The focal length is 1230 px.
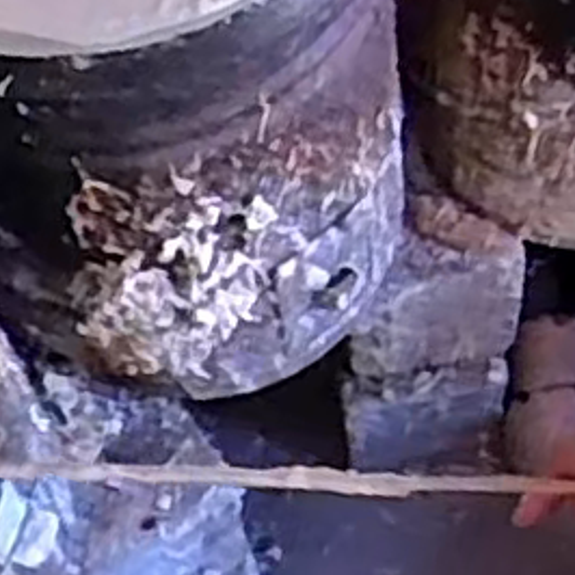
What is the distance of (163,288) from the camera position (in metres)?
0.944

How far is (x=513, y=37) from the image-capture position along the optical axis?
975mm

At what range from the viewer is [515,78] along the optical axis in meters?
1.015

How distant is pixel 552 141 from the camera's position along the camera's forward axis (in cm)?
105.9

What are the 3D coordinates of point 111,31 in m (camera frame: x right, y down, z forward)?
(-0.109, -0.158, 0.754)

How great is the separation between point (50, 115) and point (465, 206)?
52.3 centimetres

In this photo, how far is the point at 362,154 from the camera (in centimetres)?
96.5

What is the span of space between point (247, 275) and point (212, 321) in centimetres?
4.7

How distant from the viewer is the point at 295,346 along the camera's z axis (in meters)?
1.089

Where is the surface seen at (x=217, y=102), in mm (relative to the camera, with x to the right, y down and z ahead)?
(-46, -122, 805)

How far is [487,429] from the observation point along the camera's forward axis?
4.724 ft

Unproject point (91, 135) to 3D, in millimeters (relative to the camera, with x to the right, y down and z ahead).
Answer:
(-128, -100, 807)

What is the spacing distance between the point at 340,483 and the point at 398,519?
2.961ft

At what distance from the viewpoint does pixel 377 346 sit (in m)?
1.281

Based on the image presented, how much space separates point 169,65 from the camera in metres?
0.758

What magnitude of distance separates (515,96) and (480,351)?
36.3 cm
